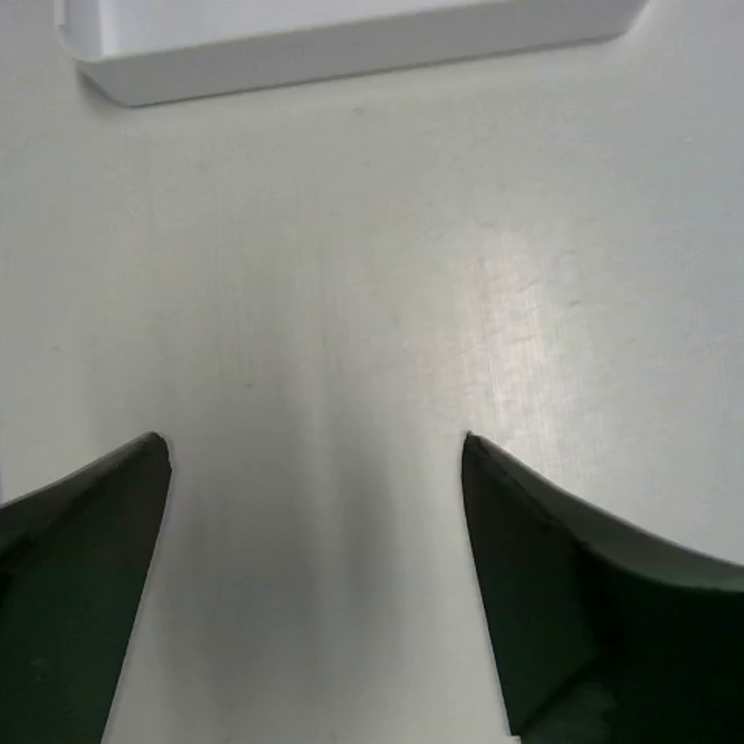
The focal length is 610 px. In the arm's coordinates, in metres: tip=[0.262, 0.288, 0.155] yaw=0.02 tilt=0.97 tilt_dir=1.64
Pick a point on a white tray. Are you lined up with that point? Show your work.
White tray: pixel (327, 39)
Spot straight below the gripper: (348, 439)
Gap right in the image ≈ -0.008 m
Gap up in the image ≈ 0.175 m
Image right, in the arm's axes = (cos(yaw), sin(yaw)) = (cos(0.02), sin(0.02)) = (1.000, 0.020)
Image up, in the arm's axes = (-sin(yaw), cos(yaw)) = (-0.020, 1.000)
Move = gap right × image right + gap up × image up = -0.008 × (1.000, 0.020) + 0.175 × (-0.020, 1.000) = (-0.011, 0.175) m
Target = tip + move = (0.262, 0.288) + (-0.011, 0.175) = (0.251, 0.463) m
Distance to move = √((-0.011)² + 0.175²) = 0.175 m
Lined up (within 0.02 m)? 0.175 ≥ 0.02, so no
